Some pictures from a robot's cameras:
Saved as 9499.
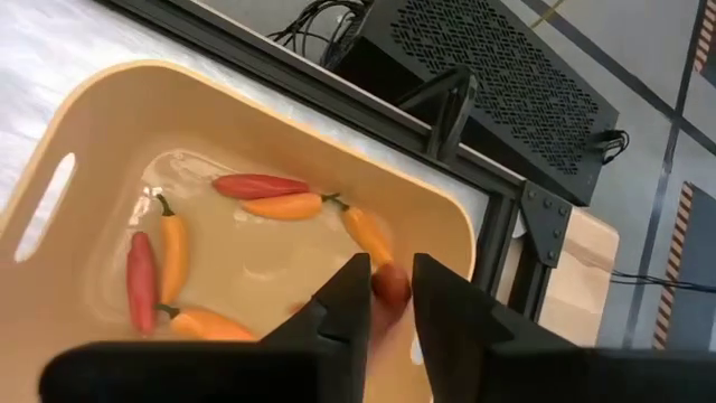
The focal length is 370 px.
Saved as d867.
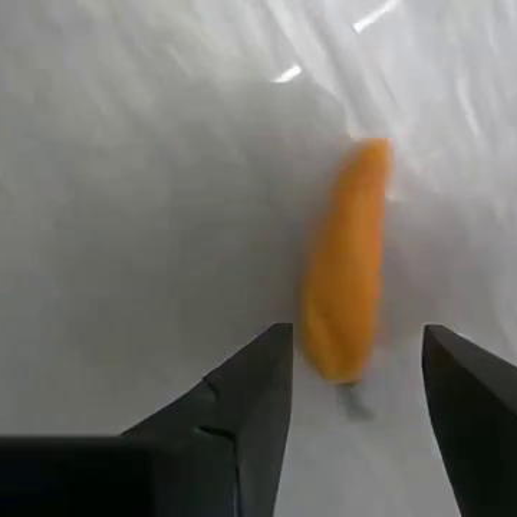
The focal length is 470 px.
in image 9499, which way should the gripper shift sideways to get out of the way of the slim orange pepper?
right

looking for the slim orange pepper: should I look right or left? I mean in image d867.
right

